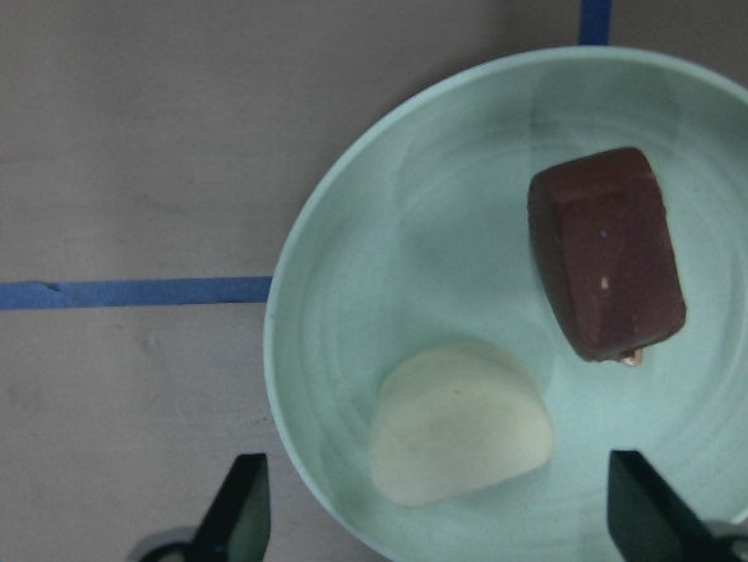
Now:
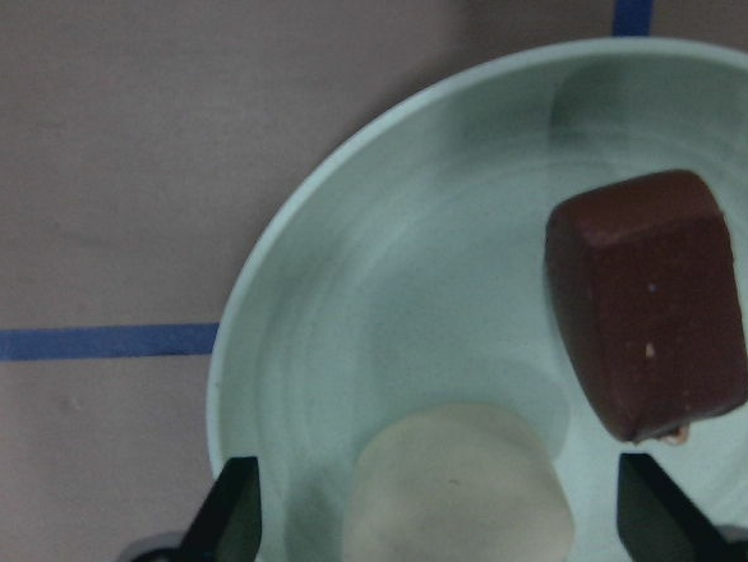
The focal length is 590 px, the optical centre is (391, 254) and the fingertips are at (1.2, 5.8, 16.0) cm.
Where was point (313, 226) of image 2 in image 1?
[346, 195]
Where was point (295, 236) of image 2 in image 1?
[333, 201]
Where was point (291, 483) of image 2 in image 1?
[326, 408]
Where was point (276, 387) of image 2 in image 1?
[315, 330]
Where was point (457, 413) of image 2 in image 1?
[459, 347]
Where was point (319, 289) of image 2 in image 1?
[350, 248]
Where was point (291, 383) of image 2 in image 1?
[327, 326]
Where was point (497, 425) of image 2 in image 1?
[491, 357]
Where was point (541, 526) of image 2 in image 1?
[526, 431]
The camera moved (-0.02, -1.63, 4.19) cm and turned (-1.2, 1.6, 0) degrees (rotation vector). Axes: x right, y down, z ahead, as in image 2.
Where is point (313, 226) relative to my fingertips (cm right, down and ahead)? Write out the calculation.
Same point in image 1: (346, 195)
Lens distortion: small
Corrected for the turn = (346, 195) rotated by (1.2, -1.6, 0) degrees = (329, 182)
Disparity in y = 182 - 226 = -44 px
Pixels from centre = 182 - 254 = -72 px
Depth = (focal length * move down - pixels from centre * move ahead) / disparity = (590 * (-1.63) - (-72) * 4.19) / (-44) = (-961.7 - (-301.68)) / (-44) = -660.02 / (-44) = 15.0 cm
Right of the camera = (x - centre x) * depth / focal length = (313 - 391) * 15.0 / 590 = -2.0 cm
Down from the camera = (y - centre y) * depth / focal length = (226 - 254) * 15.0 / 590 = -0.7 cm
From the fingertips = (right, down, depth) - fingertips = (-2.0, -0.7, 15.0) - (1.2, 5.8, 16.0) = (-3.2, -6.5, -1.0) cm
Between the fingers? no
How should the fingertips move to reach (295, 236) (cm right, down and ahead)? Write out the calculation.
Same point in image 1: (333, 201)
Lens distortion: small
Corrected for the turn = (333, 201) rotated by (1.2, -1.6, 0) degrees = (316, 188)
Disparity in y = 188 - 236 = -48 px
Pixels from centre = 188 - 254 = -66 px
Depth = (focal length * move down - pixels from centre * move ahead) / disparity = (590 * (-1.63) - (-66) * 4.19) / (-48) = (-961.7 - (-276.54)) / (-48) = -685.16 / (-48) = 14.3 cm
Right of the camera = (x - centre x) * depth / focal length = (295 - 391) * 14.3 / 590 = -2.3 cm
Down from the camera = (y - centre y) * depth / focal length = (236 - 254) * 14.3 / 590 = -0.4 cm
From the fingertips = (right, down, depth) - fingertips = (-2.3, -0.4, 14.3) - (1.2, 5.8, 16.0) = (-3.5, -6.2, -1.7) cm
Between the fingers? no
